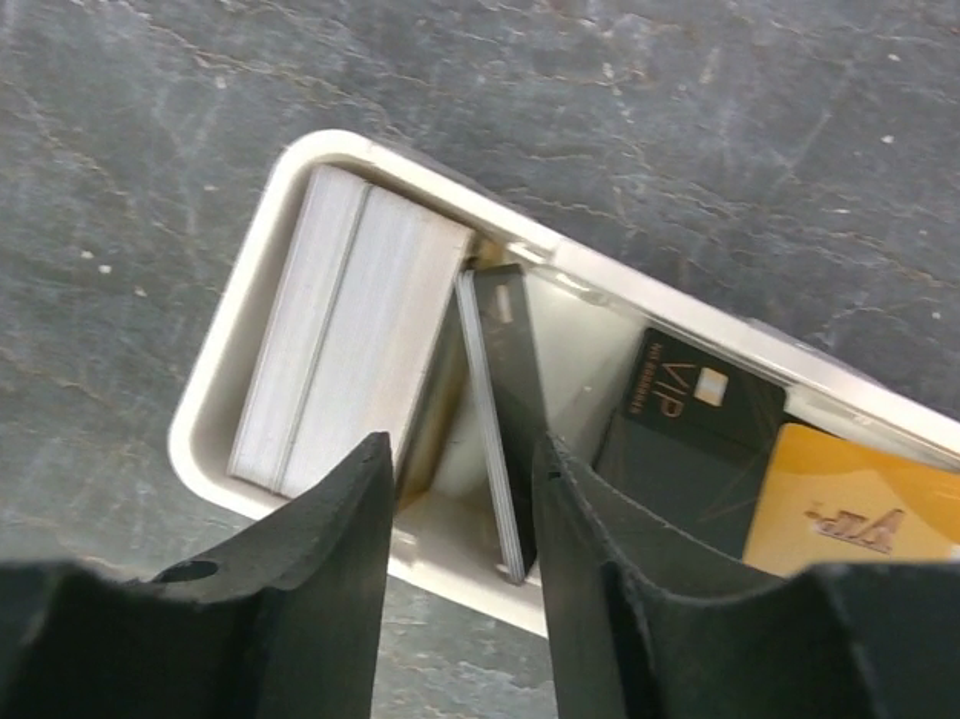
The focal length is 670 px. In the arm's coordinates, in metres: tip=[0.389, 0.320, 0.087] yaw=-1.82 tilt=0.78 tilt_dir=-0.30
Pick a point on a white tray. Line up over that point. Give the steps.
White tray: at (198, 414)
Where the gripper would land: (455, 402)
Offset right in the picture ≈ -0.066 m
Offset up in the picture ≈ 0.003 m
Picture right, in the arm's axes = (cos(yaw), sin(yaw)) = (cos(-1.82), sin(-1.82)) = (-0.247, -0.969)
Picture up, in the arm's axes = (-sin(yaw), cos(yaw)) = (0.969, -0.247)
Move = offset right × picture right + offset up × picture up = -0.066 × (-0.247, -0.969) + 0.003 × (0.969, -0.247) = (0.019, 0.063) m
Target = tip + move = (0.389, 0.320) + (0.019, 0.063) = (0.408, 0.383) m
Distance to move = √(0.019² + 0.063²) = 0.066 m
Lined up to begin with (within 0.02 m)? 0.066 ≥ 0.02, so no
